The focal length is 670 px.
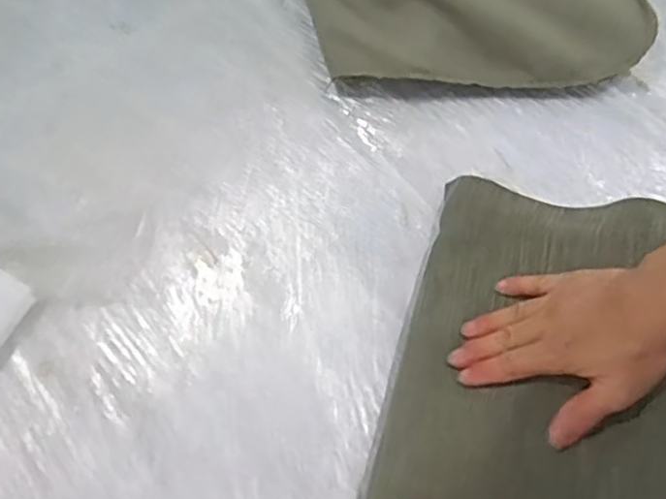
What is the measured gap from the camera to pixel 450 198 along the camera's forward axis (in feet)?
2.207

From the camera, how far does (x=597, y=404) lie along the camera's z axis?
1.670 ft

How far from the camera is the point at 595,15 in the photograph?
71.0cm

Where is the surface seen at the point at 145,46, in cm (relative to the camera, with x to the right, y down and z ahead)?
(-21.9, -24.3, 79.6)

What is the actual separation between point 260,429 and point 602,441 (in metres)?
0.295

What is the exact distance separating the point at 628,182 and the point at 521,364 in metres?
0.280

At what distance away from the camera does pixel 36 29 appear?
0.813m

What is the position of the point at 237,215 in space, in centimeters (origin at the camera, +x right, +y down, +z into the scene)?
(-9.7, -3.8, 70.9)

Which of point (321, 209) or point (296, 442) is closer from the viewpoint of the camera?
point (296, 442)

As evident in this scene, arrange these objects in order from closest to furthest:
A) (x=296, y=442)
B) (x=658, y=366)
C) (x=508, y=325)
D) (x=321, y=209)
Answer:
(x=658, y=366) → (x=508, y=325) → (x=296, y=442) → (x=321, y=209)

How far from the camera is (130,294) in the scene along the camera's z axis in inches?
26.92

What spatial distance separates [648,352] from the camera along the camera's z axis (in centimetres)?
49.5

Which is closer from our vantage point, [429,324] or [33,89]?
[429,324]

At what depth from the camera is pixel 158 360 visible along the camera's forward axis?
0.659 meters

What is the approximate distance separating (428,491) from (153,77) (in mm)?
534

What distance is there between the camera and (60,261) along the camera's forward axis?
693mm

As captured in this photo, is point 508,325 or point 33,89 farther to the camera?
point 33,89

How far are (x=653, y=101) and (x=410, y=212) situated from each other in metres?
0.322

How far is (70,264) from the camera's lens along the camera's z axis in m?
0.693

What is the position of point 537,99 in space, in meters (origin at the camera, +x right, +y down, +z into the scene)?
(0.239, -0.176, 0.744)

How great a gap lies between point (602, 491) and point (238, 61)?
0.580 metres

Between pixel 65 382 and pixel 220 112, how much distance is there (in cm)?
31.3

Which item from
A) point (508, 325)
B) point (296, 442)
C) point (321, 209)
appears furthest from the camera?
point (321, 209)
